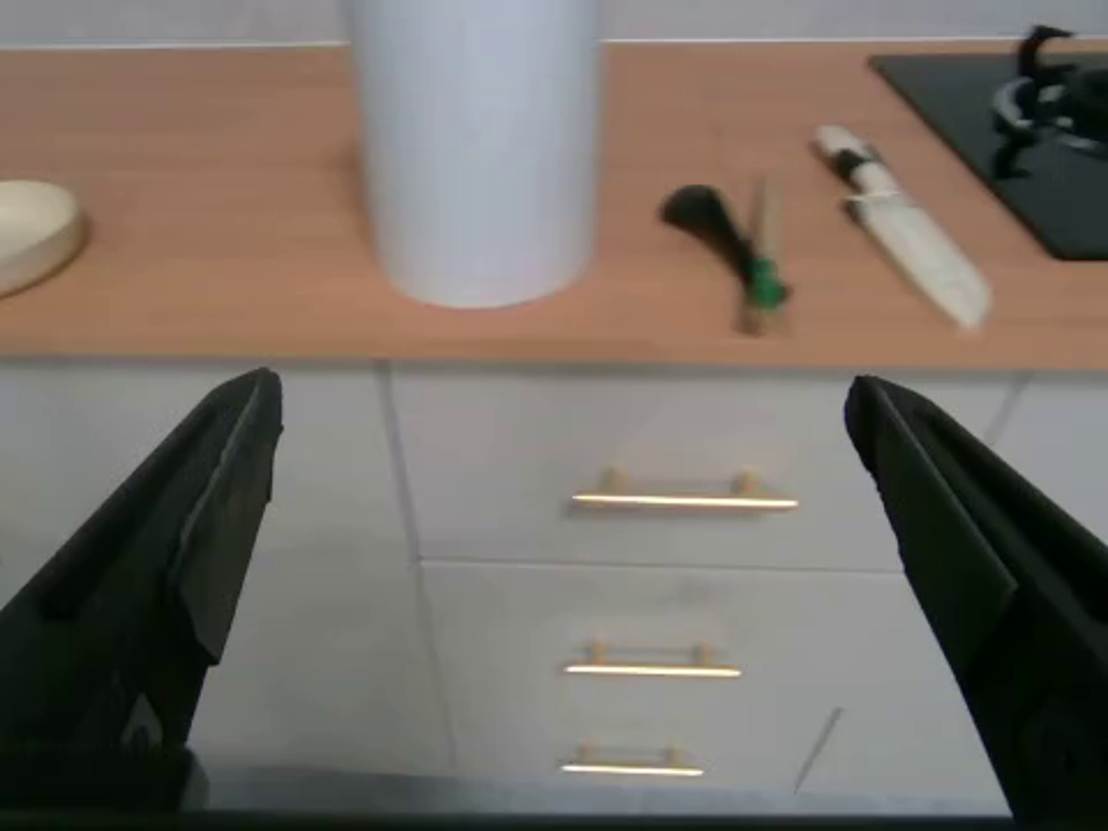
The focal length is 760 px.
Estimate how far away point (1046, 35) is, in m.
0.682
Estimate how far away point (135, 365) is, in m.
0.498
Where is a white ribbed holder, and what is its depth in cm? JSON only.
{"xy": [478, 68], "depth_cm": 38.4}
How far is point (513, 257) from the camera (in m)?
0.455
